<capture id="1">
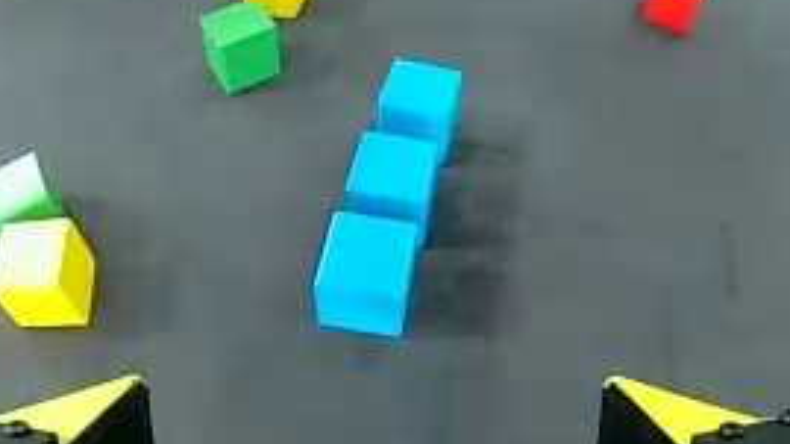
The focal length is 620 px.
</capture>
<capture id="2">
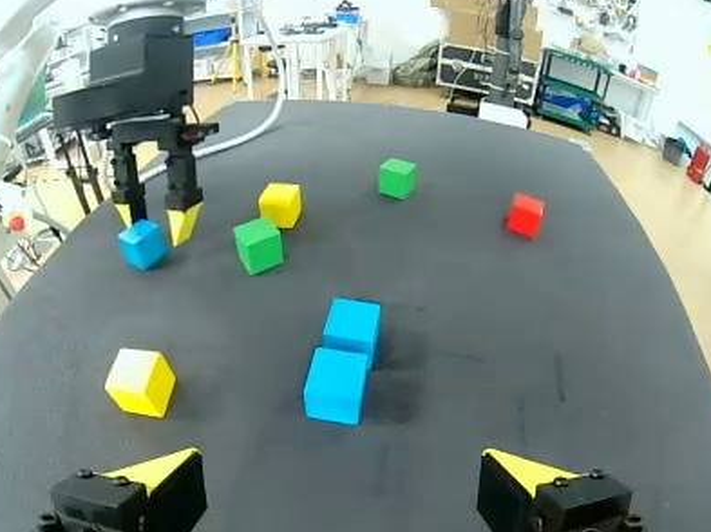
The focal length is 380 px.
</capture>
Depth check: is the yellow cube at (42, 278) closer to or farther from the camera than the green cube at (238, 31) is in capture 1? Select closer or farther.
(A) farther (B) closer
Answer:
B
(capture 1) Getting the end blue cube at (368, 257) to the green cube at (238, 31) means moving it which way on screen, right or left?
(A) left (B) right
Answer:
A
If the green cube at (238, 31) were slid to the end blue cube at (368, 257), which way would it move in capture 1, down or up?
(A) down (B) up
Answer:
A
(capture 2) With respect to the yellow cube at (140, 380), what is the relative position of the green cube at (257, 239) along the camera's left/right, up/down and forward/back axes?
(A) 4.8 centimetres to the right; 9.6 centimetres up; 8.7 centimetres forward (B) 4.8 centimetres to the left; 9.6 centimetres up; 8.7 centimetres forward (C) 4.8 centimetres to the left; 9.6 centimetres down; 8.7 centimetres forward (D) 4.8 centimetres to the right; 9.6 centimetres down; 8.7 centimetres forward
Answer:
A
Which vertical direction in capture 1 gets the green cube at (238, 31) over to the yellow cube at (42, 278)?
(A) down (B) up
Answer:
A
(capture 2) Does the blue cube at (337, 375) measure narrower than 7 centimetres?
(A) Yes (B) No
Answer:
A
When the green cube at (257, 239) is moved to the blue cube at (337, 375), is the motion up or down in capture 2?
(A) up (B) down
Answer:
B
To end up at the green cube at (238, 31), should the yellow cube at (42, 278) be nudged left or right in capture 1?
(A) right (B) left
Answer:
A
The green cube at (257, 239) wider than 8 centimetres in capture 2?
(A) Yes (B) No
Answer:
B
